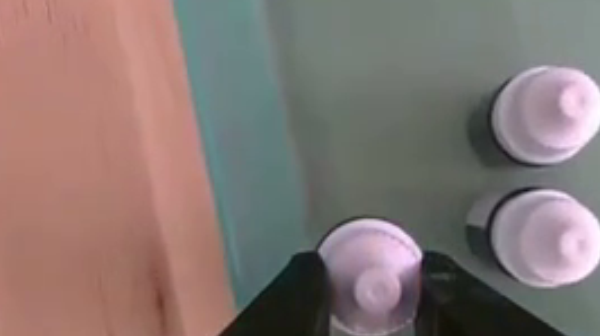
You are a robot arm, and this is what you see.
Which side of the photo is the white bottle at (549,107) on, left or right?
right
Which direction of camera yaw, right or left, would bring the small bottle at (533,231) closer to the middle of the image?
right
